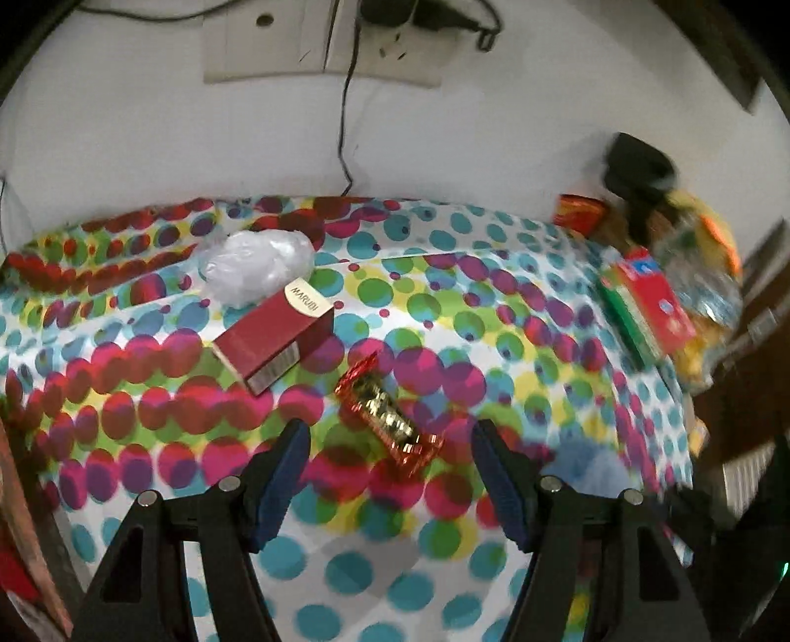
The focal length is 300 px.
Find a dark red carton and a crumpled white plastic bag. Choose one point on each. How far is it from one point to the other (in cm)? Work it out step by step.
Dark red carton: pixel (277, 341), depth ≈ 13.9 cm
Crumpled white plastic bag: pixel (257, 267), depth ≈ 15.3 cm
Gap in the image plane ≈ 4.5 cm
Depth gap = 15.3 - 13.9 = 1.4 cm
Distance = √(gap in the image plane² + depth gap²) = √(4.5² + 1.4²) = 4.7 cm
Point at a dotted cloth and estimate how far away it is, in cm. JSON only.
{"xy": [494, 306], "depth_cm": 21.7}
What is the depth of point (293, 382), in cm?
15.9
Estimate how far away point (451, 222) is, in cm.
25.2
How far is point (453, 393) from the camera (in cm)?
17.6
